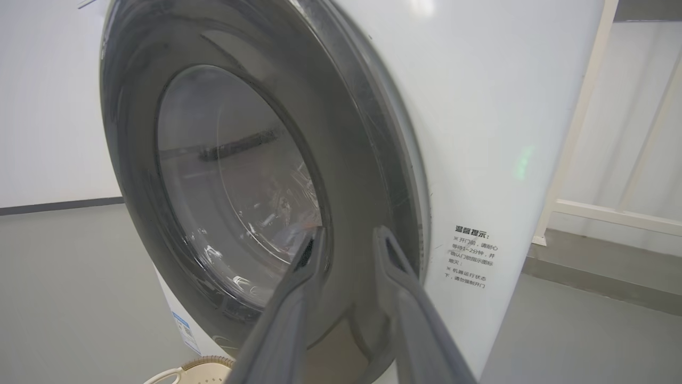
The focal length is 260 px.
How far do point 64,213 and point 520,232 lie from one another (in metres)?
1.784

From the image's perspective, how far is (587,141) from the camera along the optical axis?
0.781 m

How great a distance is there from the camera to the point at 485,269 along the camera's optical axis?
0.161m

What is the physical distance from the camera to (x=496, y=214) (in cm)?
14.8

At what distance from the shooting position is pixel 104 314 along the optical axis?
0.676 meters

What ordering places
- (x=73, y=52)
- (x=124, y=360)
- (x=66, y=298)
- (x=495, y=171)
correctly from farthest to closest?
(x=73, y=52) > (x=66, y=298) > (x=124, y=360) > (x=495, y=171)

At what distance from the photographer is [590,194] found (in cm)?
82.3

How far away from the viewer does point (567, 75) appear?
115mm

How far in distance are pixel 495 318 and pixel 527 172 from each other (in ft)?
0.325

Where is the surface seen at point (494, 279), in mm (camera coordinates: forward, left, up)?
(161, -95, -54)

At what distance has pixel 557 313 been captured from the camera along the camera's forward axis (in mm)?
739

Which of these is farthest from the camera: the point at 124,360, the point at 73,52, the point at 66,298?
the point at 73,52

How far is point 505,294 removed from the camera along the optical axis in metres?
0.161

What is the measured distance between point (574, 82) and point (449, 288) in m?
0.135

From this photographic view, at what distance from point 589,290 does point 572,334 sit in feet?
0.723

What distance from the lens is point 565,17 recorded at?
109 millimetres

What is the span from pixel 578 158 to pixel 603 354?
0.556 m

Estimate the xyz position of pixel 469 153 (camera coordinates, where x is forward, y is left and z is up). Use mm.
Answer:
(150, -74, 22)

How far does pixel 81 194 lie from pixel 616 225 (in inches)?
86.84

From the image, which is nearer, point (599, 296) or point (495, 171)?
point (495, 171)

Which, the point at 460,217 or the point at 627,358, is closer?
the point at 460,217

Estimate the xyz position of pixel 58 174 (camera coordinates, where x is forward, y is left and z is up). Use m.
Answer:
(1.123, 1.295, 0.084)

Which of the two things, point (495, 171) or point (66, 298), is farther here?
point (66, 298)
